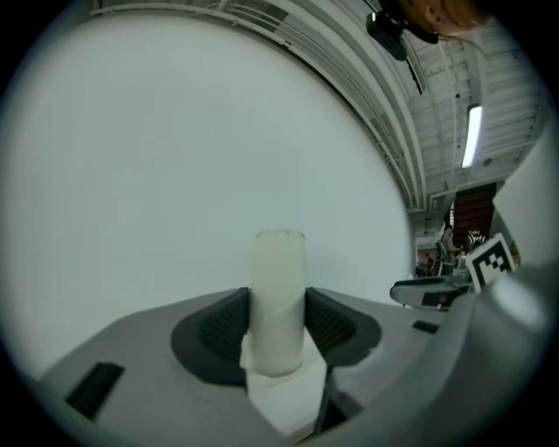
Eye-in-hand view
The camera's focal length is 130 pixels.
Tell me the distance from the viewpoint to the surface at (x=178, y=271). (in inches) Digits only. 6.8
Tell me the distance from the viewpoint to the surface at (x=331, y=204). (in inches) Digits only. 16.7
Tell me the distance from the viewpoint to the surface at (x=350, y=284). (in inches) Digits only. 17.1
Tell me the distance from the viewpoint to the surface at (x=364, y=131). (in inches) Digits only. 42.5
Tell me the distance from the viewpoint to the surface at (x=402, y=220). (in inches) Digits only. 63.0
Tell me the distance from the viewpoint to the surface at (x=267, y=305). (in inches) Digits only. 3.8
